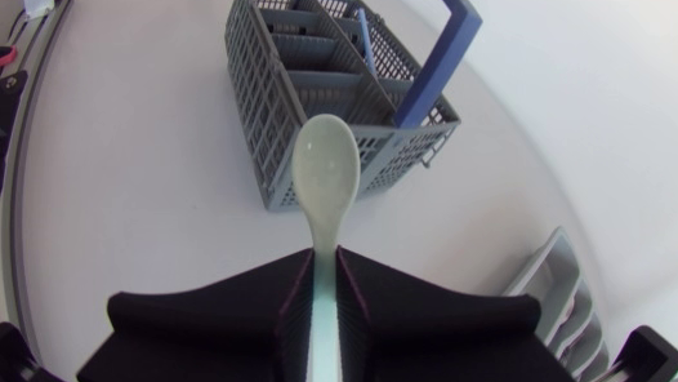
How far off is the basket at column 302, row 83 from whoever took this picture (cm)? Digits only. 20.1
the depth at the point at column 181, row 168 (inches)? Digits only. 9.4
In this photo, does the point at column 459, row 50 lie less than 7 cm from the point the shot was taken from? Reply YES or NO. NO
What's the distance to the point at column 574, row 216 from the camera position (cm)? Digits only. 53.3
